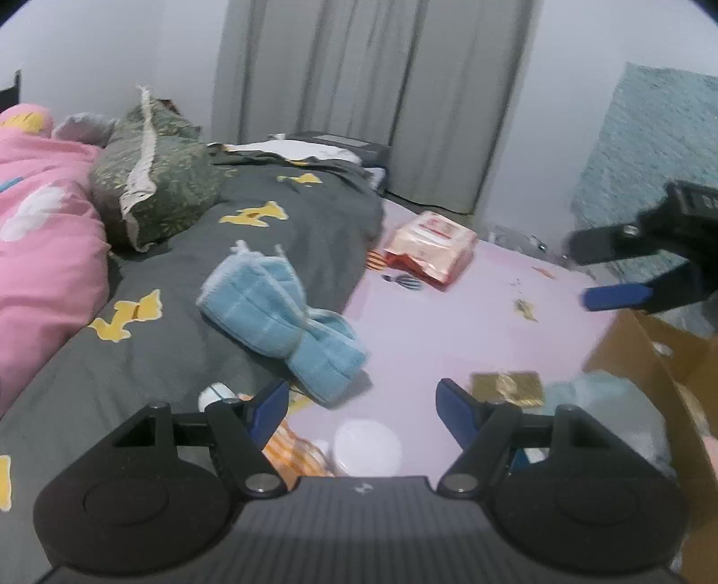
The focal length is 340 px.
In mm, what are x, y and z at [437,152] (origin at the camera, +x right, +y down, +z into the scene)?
(530, -1106, 2185)

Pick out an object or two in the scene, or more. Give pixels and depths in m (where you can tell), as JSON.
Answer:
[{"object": "pink quilt", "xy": [45, 225]}, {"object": "pink sheet", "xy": [471, 324], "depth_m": 0.452}, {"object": "white round lid", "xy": [368, 445], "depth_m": 0.206}, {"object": "cardboard box", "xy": [646, 360], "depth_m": 0.280}, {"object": "pale blue bag", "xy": [601, 404], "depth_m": 0.226}, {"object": "small gold packet", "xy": [507, 389], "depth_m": 0.305}]

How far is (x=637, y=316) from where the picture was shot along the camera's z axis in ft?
1.152

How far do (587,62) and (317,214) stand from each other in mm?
2199

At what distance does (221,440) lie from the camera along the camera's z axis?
7.4 cm

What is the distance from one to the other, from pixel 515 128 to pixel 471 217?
75.4cm

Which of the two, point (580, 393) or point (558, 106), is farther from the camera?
point (558, 106)

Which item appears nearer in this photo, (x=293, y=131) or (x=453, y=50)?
(x=453, y=50)

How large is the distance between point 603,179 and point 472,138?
0.971 m

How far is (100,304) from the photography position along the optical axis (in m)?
0.249

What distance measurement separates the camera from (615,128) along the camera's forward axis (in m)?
1.344

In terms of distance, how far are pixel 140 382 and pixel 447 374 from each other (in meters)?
0.305

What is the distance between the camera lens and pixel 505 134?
73.56 inches

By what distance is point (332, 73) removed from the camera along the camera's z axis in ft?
6.558

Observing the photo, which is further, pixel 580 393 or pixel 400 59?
pixel 400 59

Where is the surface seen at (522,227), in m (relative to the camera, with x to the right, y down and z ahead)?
(1.104, -0.550, 2.100)

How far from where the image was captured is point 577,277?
2.280 feet

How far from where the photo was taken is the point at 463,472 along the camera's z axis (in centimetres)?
6.3
